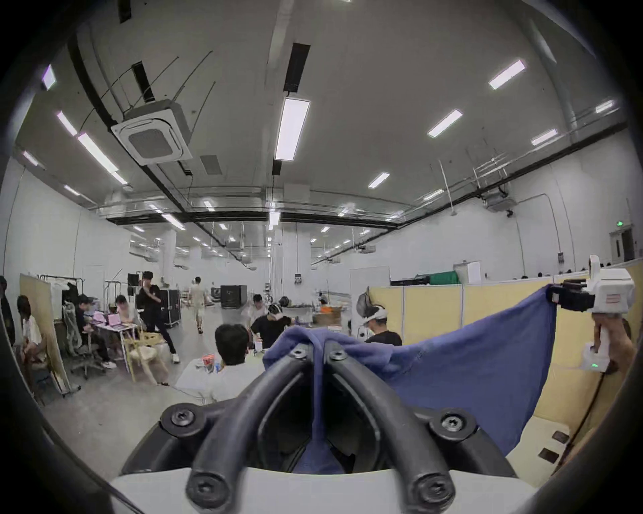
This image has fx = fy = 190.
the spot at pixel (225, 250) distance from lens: 7.31 meters
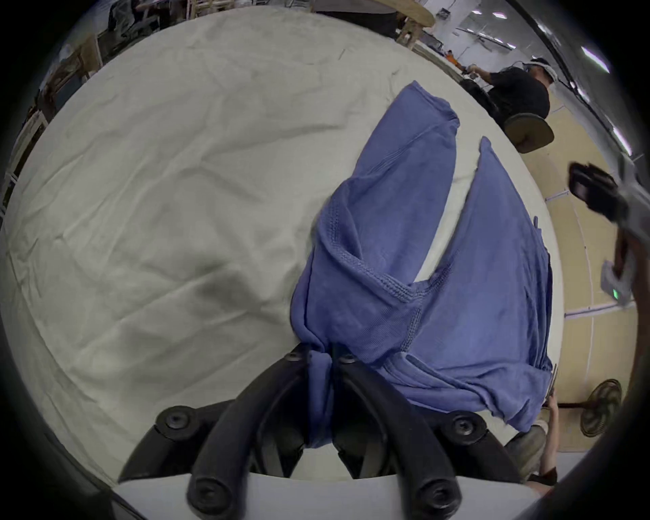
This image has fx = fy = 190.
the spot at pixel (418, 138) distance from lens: 0.13 meters
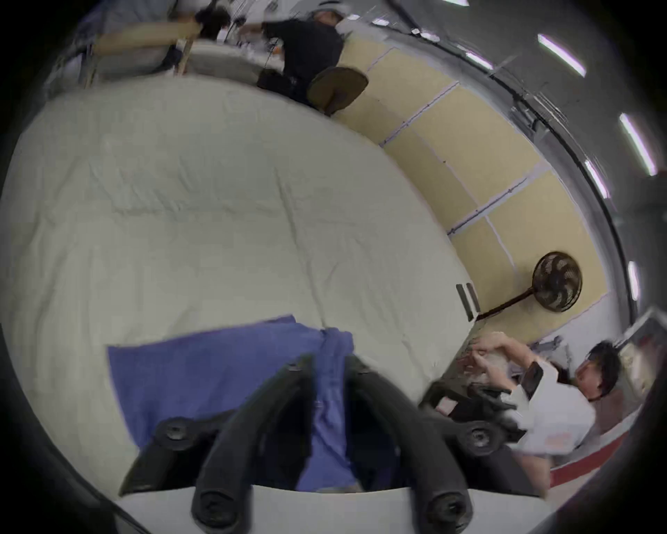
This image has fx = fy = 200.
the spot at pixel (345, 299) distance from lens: 0.33 meters
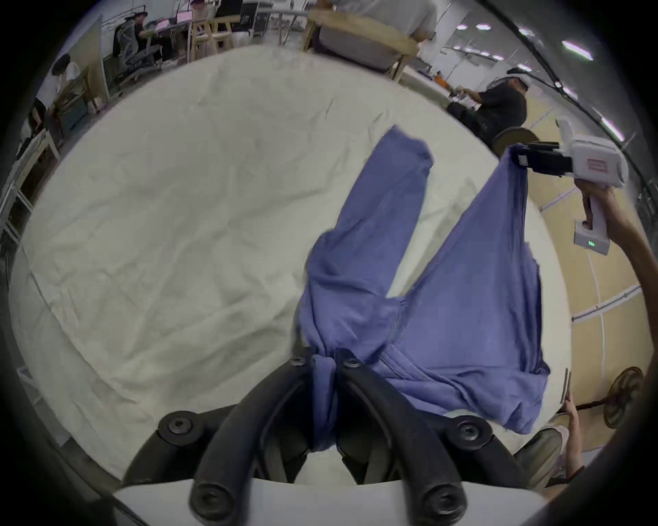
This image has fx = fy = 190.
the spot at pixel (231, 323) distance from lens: 0.12 meters
